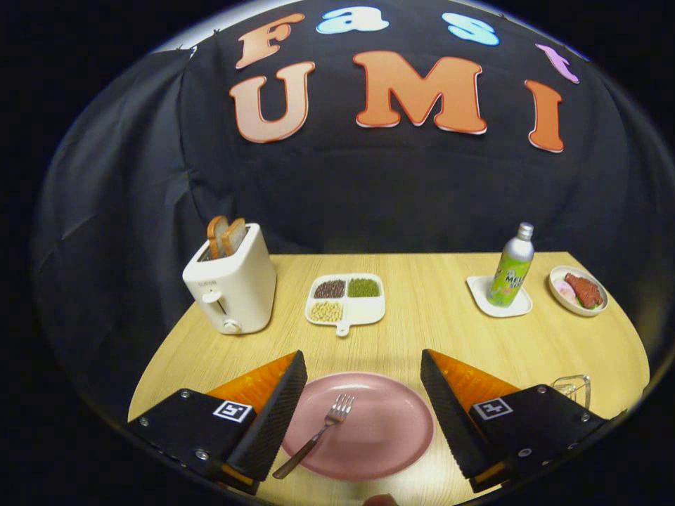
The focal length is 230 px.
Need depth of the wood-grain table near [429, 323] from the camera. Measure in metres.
0.395
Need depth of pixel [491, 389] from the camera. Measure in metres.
0.072
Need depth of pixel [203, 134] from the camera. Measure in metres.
0.649
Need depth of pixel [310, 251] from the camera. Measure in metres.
0.840
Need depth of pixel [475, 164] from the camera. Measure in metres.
0.525
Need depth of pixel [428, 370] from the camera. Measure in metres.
0.118
